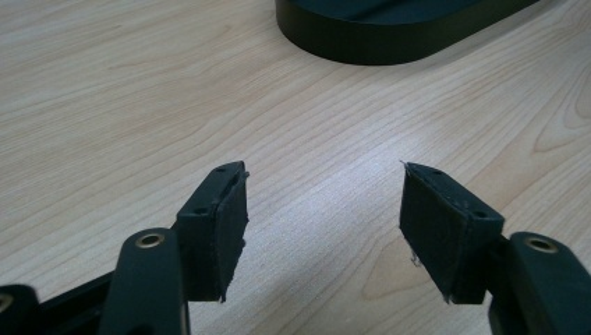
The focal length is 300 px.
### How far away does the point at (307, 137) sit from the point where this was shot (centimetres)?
It's about 17.7 centimetres away.

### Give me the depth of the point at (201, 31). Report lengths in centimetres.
Roughly 24.9 centimetres.

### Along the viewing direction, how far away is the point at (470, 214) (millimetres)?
Around 70 millimetres.

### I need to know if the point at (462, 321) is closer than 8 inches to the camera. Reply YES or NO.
YES

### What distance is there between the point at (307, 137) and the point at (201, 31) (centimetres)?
~14.6 centimetres

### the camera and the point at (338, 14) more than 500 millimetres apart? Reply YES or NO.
NO

